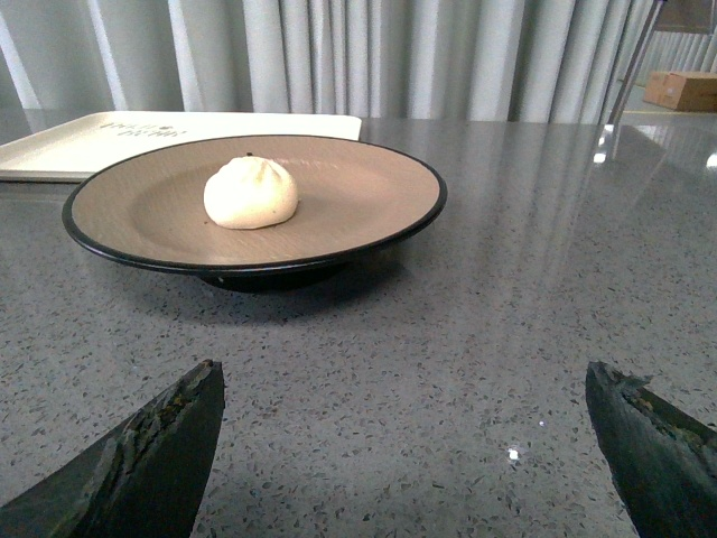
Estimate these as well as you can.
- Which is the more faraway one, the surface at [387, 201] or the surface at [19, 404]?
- The surface at [387, 201]
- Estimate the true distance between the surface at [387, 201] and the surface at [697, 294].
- Approximately 19.8 cm
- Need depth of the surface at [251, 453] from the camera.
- Approximately 16.5 cm
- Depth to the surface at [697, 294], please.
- Approximately 26.5 cm
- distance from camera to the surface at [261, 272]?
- Approximately 19.5 cm
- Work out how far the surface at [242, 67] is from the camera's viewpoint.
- Approximately 70.1 cm
